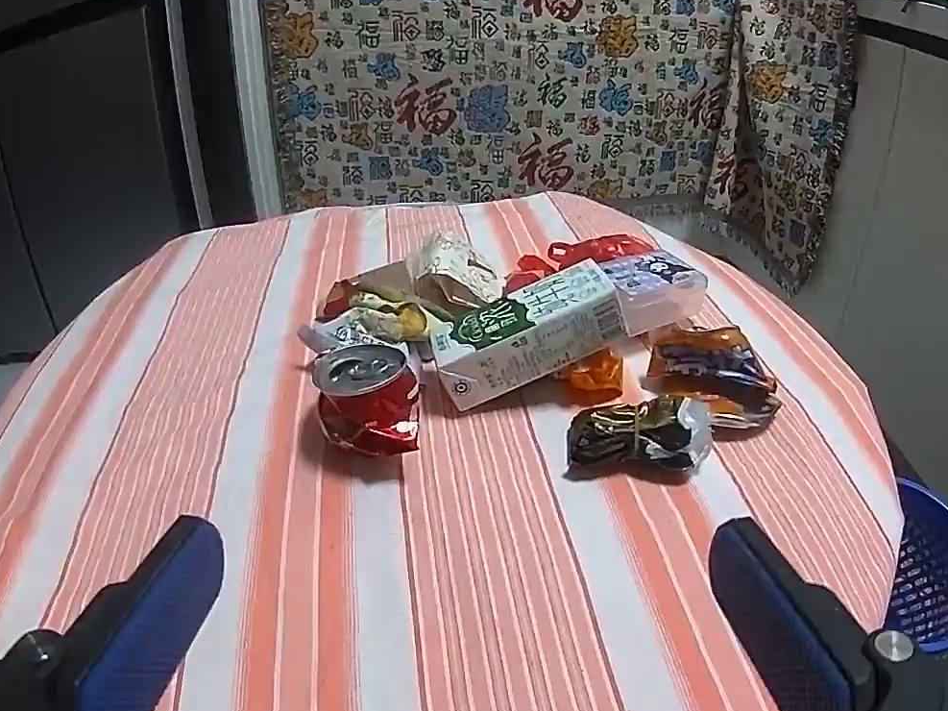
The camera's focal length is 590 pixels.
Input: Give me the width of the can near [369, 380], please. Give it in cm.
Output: My estimate is 5.8 cm.
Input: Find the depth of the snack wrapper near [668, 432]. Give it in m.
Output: Its depth is about 0.315 m.
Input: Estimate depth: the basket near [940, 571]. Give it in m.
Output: Estimated at 0.508 m.
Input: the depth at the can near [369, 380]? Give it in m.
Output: 0.318 m from the camera.
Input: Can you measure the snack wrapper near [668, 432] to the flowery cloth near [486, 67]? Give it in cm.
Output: I'd say 92.5 cm.
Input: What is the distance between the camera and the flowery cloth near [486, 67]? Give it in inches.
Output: The flowery cloth near [486, 67] sits about 40.8 in away.
